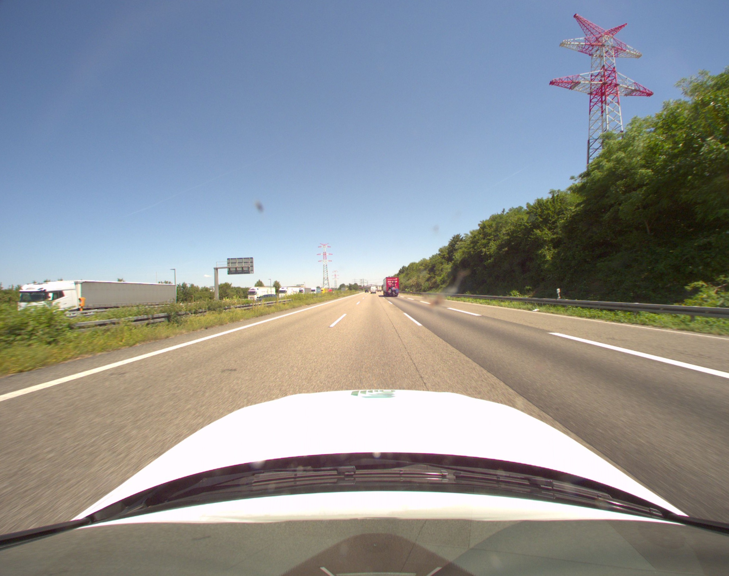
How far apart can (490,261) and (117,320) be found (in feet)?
112

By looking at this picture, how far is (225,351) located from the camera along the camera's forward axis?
702 cm

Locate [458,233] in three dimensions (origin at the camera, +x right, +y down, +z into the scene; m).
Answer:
(21.49, -12.71, 66.32)

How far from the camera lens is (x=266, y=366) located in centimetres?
551

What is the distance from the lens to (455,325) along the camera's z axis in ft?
35.5

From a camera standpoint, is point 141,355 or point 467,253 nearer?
point 141,355

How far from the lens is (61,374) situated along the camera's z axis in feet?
17.0

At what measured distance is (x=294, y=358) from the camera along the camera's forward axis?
611 centimetres

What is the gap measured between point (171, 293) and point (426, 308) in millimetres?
40344

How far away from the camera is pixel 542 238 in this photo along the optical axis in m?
24.8

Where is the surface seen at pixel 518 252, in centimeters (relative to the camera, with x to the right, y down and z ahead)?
(1589, -358, 2910)

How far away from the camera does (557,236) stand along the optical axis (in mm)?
23891

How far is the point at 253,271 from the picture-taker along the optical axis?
165 feet

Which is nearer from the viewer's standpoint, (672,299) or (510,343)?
(510,343)

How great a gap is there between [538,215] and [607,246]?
589 centimetres

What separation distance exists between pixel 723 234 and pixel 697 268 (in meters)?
1.54

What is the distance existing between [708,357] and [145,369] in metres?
11.3

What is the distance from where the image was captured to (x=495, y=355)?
19.8ft

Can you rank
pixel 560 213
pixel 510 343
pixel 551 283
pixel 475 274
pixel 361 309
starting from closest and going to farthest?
pixel 510 343 < pixel 361 309 < pixel 551 283 < pixel 560 213 < pixel 475 274

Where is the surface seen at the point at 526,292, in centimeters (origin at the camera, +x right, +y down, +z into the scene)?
(1442, 59, 2506)

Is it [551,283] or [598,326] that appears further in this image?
[551,283]

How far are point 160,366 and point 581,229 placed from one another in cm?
2571

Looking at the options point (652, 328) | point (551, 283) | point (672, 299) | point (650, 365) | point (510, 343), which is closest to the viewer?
point (650, 365)
